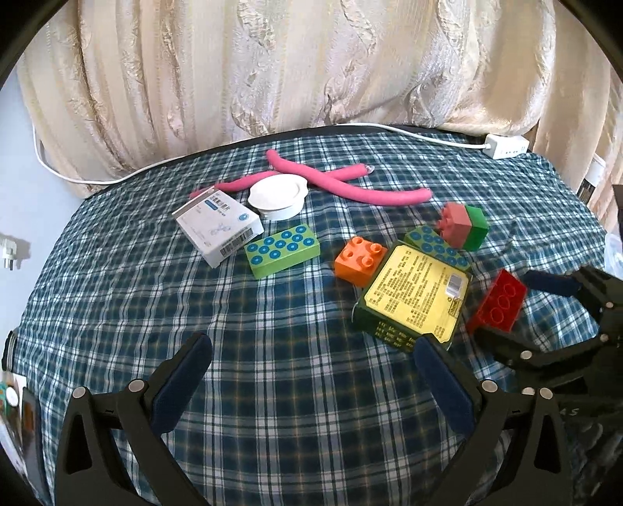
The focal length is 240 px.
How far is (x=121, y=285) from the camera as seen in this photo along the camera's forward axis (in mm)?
204

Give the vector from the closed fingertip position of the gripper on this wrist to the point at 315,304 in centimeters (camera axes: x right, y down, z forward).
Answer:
(0.3, -0.4, 4.7)

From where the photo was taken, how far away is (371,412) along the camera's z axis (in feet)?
0.408

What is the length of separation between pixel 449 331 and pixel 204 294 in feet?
0.617

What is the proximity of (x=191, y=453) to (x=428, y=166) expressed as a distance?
420mm

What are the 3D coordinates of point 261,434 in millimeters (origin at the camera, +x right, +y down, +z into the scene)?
(-32, 107, 120)

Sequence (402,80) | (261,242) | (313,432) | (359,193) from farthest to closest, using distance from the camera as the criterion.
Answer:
(402,80) > (359,193) > (261,242) > (313,432)

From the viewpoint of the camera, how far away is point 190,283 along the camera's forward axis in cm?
19.9

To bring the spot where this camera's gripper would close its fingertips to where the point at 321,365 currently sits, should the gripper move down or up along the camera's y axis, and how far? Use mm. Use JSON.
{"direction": "down", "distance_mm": 33}

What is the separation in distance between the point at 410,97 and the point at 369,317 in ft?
1.315

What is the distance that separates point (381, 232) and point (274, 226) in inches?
4.18

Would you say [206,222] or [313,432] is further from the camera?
[206,222]

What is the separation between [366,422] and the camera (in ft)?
0.397

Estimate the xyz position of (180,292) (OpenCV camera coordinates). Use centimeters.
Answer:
(-12.0, 2.6, 19.4)

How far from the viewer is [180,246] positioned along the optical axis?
0.234 m

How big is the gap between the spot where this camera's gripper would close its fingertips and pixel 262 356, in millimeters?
52

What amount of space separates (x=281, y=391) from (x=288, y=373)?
1.3 centimetres

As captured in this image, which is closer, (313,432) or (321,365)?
(313,432)

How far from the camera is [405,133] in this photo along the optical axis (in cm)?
36.5

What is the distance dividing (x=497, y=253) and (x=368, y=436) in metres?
0.209

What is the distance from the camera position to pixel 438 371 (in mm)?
79

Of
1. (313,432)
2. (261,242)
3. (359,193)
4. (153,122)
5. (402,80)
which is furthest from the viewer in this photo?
(153,122)

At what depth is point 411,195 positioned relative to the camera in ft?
0.778

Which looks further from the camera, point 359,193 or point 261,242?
point 359,193

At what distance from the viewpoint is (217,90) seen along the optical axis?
0.307 m

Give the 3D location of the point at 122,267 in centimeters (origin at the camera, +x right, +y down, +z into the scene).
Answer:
(-22.8, 0.5, 22.1)

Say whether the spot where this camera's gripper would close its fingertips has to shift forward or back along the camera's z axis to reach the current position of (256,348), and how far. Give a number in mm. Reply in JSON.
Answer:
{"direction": "forward", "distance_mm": 28}
